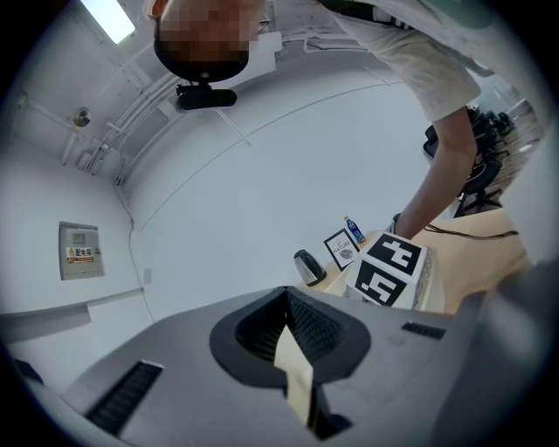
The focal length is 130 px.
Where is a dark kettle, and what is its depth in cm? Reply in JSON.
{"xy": [307, 268], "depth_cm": 74.1}
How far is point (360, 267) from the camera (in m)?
0.143
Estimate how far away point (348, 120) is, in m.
1.054
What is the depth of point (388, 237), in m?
0.146
